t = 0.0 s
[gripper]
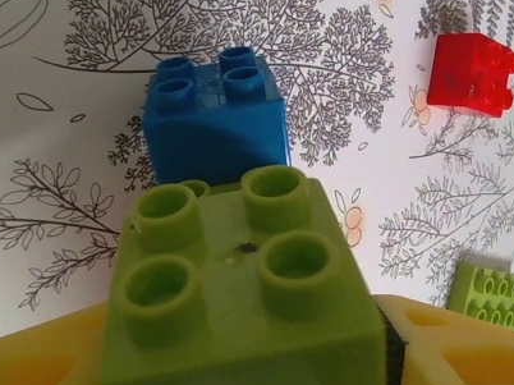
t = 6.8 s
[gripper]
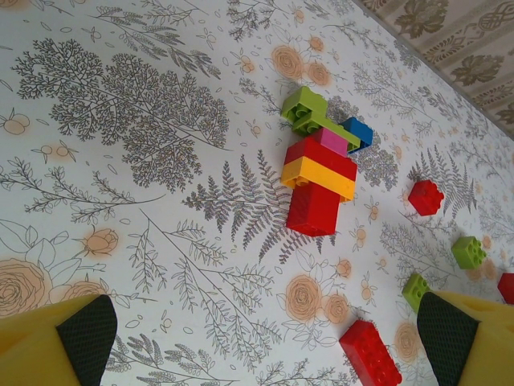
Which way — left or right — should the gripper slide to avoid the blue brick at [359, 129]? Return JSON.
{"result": "left"}

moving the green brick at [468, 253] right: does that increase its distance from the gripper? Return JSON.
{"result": true}

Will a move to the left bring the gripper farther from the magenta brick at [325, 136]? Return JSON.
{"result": true}

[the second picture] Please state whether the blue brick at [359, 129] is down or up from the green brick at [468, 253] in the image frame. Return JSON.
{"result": "up"}

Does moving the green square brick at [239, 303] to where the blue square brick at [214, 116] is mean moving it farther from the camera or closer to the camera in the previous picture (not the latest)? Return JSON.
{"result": "farther"}

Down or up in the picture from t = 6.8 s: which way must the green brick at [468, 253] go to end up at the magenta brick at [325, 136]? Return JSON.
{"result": "up"}

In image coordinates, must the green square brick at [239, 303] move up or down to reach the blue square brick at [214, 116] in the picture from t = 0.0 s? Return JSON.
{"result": "up"}

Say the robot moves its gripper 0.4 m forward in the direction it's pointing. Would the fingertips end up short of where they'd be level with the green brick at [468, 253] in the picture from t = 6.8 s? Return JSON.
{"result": false}

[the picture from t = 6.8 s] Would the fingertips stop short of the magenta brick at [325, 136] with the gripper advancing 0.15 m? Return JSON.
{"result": true}

